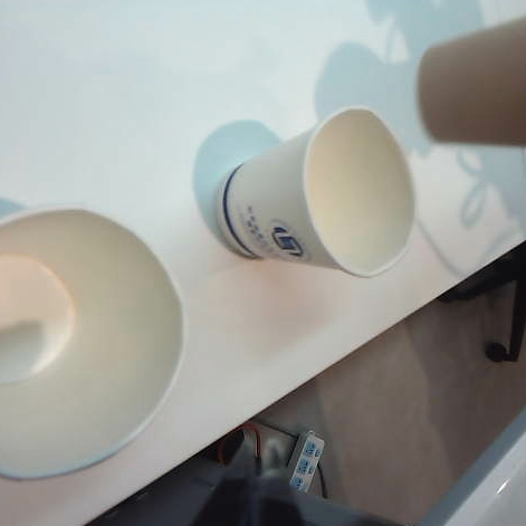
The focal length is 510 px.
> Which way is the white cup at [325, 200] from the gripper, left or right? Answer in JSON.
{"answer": "right"}
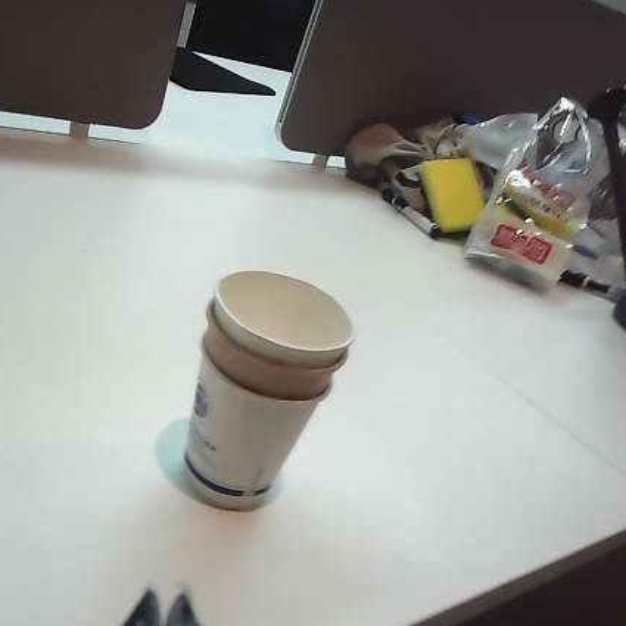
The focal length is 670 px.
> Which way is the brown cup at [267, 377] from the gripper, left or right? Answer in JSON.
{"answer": "right"}
